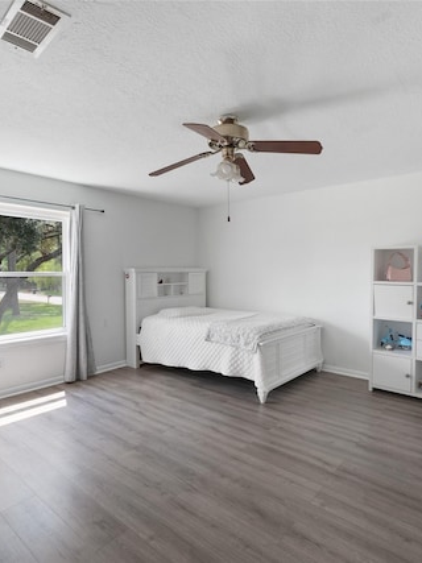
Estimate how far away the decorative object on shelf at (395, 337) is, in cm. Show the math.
Opposite edges: (381, 336), (411, 348)
Real size ≈ 36.6 cm
Size in the image = √((411 − 381)² + (348 − 336)²) = 32 px
Focal length ≈ 350 px
Depth = focal length × real size ÷ size in the image = 350 × 36.6 ÷ 32 = 400.3 cm
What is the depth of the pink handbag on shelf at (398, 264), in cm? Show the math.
Opposite edges: (398, 250), (398, 281)
Real size ≈ 33.7 cm
Size in the image = 281 − 250 = 31 px
Depth = focal length × real size ÷ size in the image = 350 × 33.7 ÷ 31 = 380.5 cm
